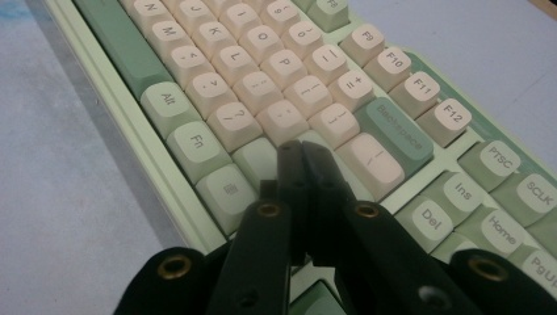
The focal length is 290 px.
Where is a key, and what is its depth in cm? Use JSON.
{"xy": [372, 163], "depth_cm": 11.6}
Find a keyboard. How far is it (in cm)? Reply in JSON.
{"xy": [226, 78], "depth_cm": 13.0}
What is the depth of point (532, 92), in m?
0.216
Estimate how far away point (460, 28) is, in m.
0.241
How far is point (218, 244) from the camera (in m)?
0.100
